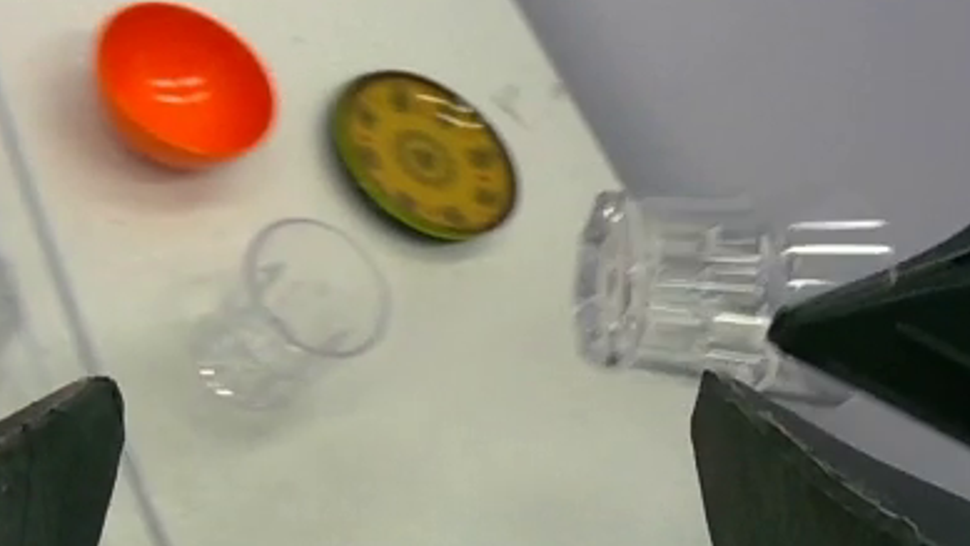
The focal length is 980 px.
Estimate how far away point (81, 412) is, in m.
0.131
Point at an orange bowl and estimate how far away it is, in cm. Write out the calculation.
Location: (183, 88)
Edge pixels: (98, 47), (267, 131)
Size in pixels = √((267 - 98)² + (131 - 47)²) = 189 px
Real size ≈ 10.8 cm
Depth = focal length × real size / size in pixels = 980 × 10.8 / 189 = 56.0 cm
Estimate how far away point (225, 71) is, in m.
0.615
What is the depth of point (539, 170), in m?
0.829
